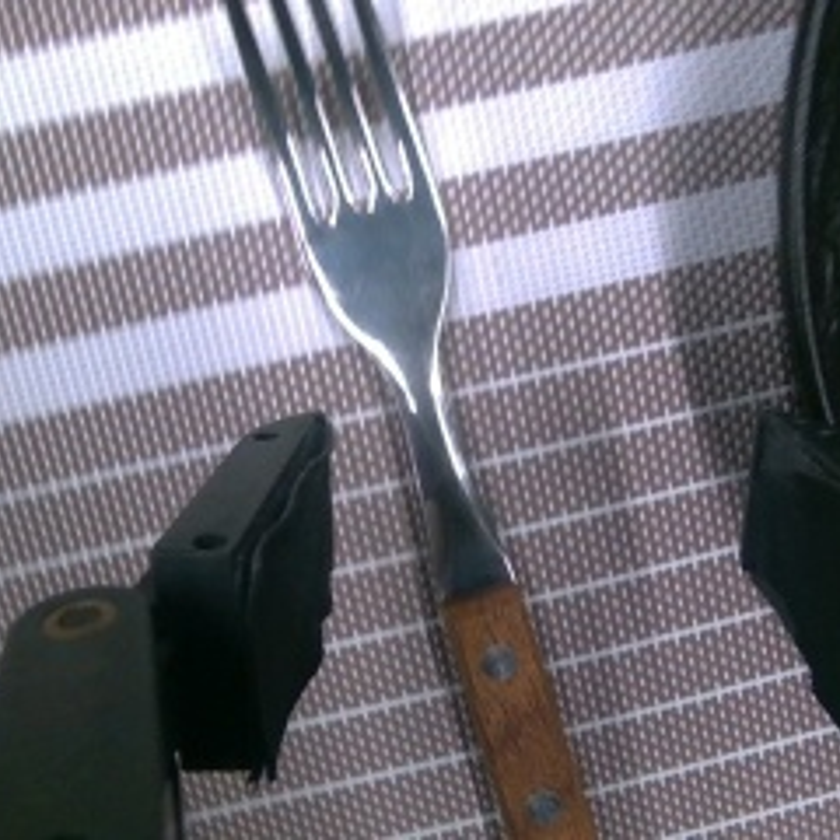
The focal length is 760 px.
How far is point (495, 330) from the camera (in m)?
0.128
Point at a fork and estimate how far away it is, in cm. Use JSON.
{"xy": [362, 201], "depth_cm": 12.5}
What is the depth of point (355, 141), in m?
0.124
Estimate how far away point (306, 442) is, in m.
0.094
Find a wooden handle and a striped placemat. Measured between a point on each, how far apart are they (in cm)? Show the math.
Wooden handle: at (491, 628), depth ≈ 12.4 cm
Striped placemat: at (110, 327), depth ≈ 12.6 cm
Gap in the image plane ≈ 8.0 cm
Depth gap = 12.6 - 12.4 = 0.2 cm
Distance = sqrt(gap in the image plane^2 + depth gap^2) = sqrt(8.0^2 + 0.2^2) = 8.0 cm
